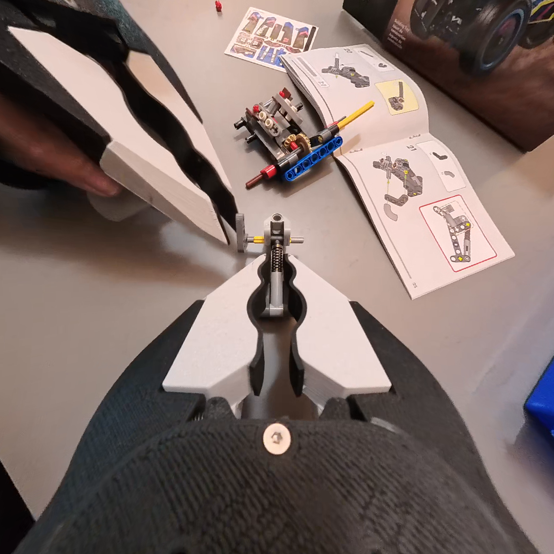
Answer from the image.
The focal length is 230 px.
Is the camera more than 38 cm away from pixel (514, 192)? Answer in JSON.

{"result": false}

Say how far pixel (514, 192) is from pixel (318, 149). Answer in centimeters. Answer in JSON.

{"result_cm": 18.9}

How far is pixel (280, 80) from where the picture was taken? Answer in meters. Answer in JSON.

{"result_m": 0.226}

